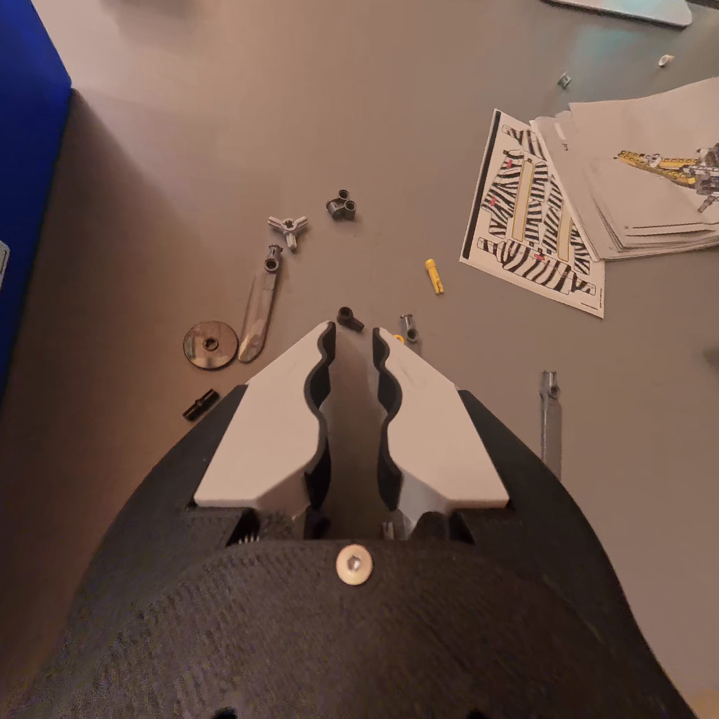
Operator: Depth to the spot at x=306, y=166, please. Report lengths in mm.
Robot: roughly 183 millimetres
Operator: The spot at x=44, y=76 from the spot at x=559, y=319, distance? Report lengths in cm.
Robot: roughly 29.8 centimetres
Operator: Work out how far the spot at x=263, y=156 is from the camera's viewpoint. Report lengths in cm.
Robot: roughly 17.7 centimetres
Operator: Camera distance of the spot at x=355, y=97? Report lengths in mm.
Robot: roughly 205 millimetres
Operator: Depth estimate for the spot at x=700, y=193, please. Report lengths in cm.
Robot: roughly 23.5 centimetres
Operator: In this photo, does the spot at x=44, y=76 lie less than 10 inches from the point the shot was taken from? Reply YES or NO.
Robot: YES
